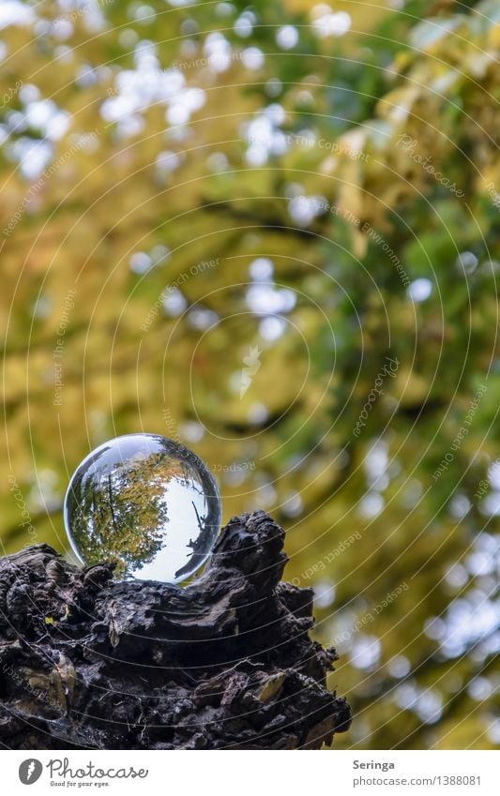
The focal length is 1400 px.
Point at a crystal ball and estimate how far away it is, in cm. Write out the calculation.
Position in the image: (143, 509)
Endpoints: (69, 485), (218, 532)
Span in the image = √((218 − 69)² + (532 − 485)²) = 156 px
Physical span ≈ 8.0 cm
Depth = focal length × physical span ÷ span in the image = 1400 × 8.0 ÷ 156 = 71.8 cm
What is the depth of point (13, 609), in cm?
69.3
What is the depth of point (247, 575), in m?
0.69
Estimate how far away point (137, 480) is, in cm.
72.0
